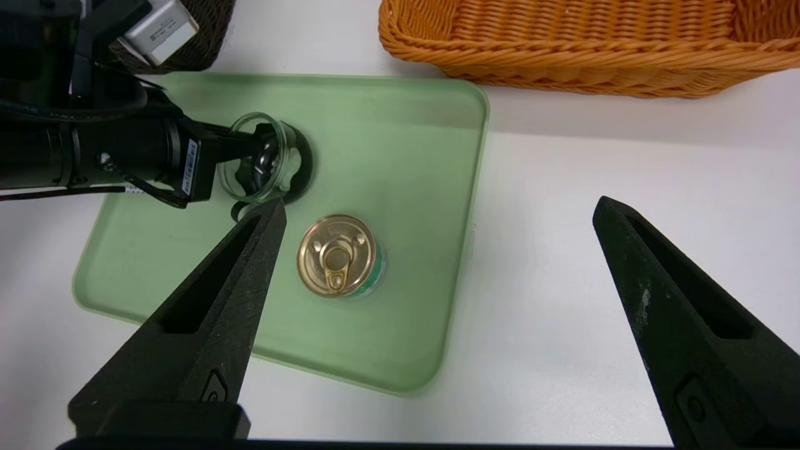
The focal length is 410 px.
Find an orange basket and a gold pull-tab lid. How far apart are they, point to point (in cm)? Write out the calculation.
Orange basket: at (629, 47), depth: about 25.2 cm
Gold pull-tab lid: at (337, 255), depth: about 31.5 cm
Offset in the image plane: about 23.5 cm
Depth offset = 31.5 - 25.2 = 6.3 cm
Distance = sqrt(offset in the image plane^2 + depth offset^2) = sqrt(23.5^2 + 6.3^2) = 24.3 cm
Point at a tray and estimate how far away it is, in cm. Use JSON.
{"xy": [392, 130], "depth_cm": 37.5}
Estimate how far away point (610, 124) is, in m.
0.331
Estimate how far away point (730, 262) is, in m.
0.281
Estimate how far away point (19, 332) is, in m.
0.411
